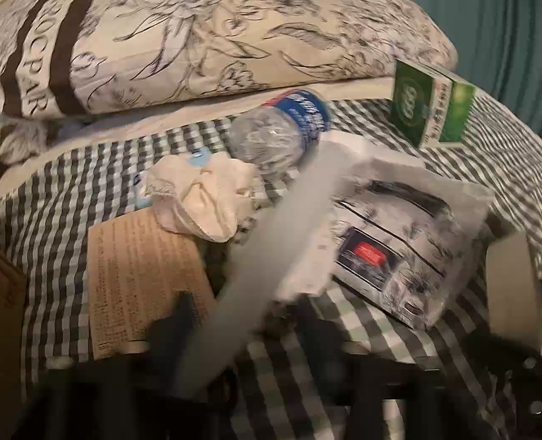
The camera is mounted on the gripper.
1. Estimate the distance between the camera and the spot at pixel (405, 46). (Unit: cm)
about 39.2 cm
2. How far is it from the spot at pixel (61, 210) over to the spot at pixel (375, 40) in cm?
about 54.7 cm
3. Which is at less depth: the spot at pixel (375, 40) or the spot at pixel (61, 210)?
the spot at pixel (61, 210)
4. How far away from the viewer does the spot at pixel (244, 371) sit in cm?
about 12.0 cm
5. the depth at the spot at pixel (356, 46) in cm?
about 35.1 cm
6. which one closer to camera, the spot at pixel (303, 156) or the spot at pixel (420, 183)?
the spot at pixel (420, 183)
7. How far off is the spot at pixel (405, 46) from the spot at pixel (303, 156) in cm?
about 43.6 cm
